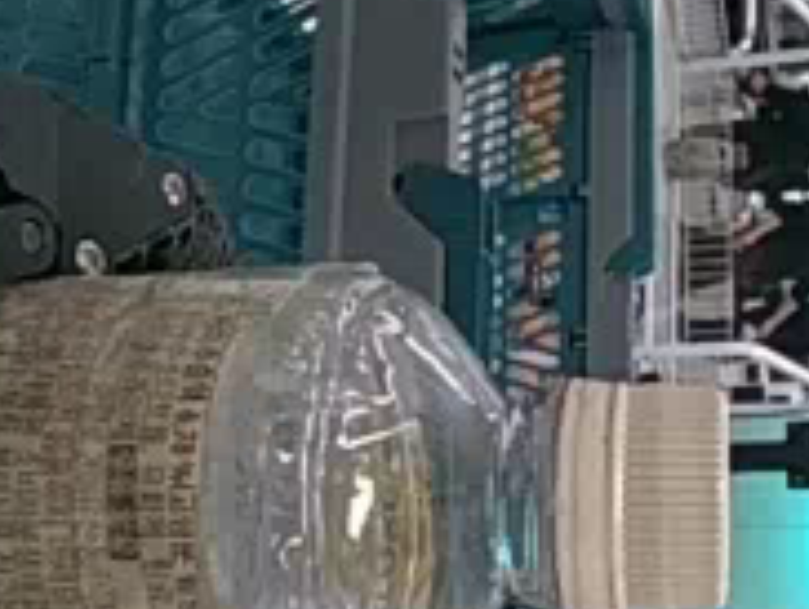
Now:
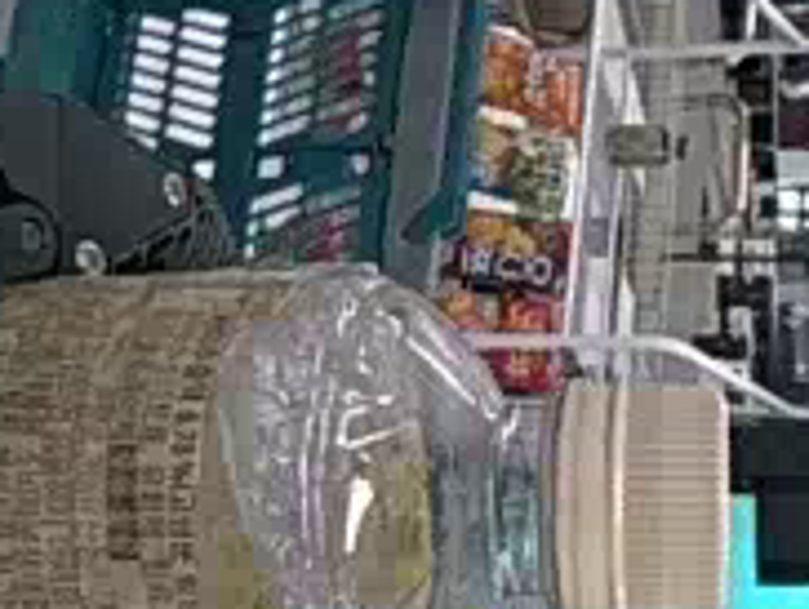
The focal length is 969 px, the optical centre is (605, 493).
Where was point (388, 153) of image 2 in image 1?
[581, 202]
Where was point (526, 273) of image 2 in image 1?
hidden
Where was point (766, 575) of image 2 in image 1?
out of view
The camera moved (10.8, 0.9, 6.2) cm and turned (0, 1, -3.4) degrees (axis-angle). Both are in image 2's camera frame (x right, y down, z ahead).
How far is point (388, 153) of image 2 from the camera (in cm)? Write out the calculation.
Match in image 1: (581, 202)
Lens distortion: small
With the camera's turn undone = (581, 202) rotated by (0, -1, 3.4) degrees = (581, 200)
Shift in x = 581 - 388 = 193 px
Pixels from centre = 581 - 605 = -24 px
Depth = (focal length * move right - pixels from centre * move ahead) / shift = (969 * 10.8 - (-24) * 6.2) / 193 = (10465.2 - (-148.8)) / 193 = 10614 / 193 = 55.0 cm
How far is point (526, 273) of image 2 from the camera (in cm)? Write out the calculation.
Match in image 1: hidden, so can't triangulate
Estimated depth ~ 163.1 cm
